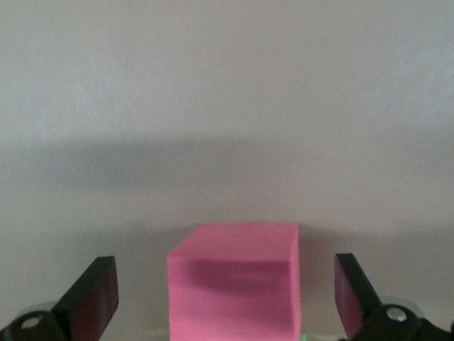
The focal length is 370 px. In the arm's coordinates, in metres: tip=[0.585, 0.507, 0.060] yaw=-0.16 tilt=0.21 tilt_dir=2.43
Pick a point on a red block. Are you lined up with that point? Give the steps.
Red block: pixel (235, 286)
Going straight down, the gripper lands at: (230, 254)
Offset right in the picture ≈ 0.002 m
Offset up in the picture ≈ -0.014 m
Picture right, in the arm's axes = (cos(yaw), sin(yaw)) = (cos(-0.16), sin(-0.16)) = (0.987, -0.159)
Picture up, in the arm's axes = (-sin(yaw), cos(yaw)) = (0.159, 0.987)
Move = offset right * picture right + offset up * picture up = 0.002 * (0.987, -0.159) + (-0.014) * (0.159, 0.987) = (0.000, -0.014) m
New position = tip + move = (0.585, 0.507) + (0.000, -0.014) = (0.585, 0.493) m
Length of the move = sqrt(0.000^2 + (-0.014)^2) = 0.014 m
Lined up (within 0.02 m)? 0.014 < 0.02, so yes
